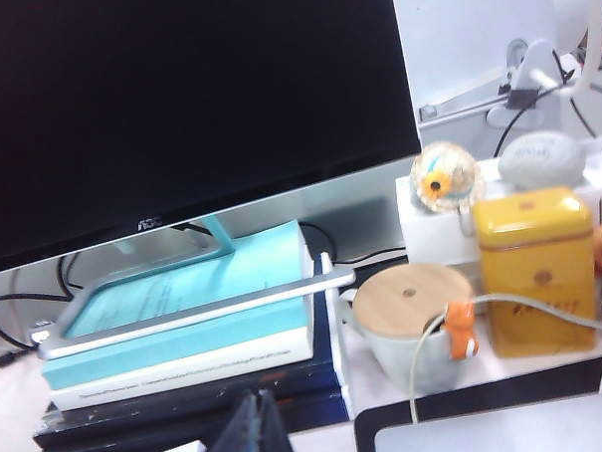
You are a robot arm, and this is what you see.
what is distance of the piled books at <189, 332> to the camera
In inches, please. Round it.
16
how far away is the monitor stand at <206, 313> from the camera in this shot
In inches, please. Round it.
17
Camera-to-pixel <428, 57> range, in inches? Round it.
24
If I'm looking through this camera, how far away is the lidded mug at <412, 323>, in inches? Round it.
15
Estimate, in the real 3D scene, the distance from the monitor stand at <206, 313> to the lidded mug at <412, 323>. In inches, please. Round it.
7
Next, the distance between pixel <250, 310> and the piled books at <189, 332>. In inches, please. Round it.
2
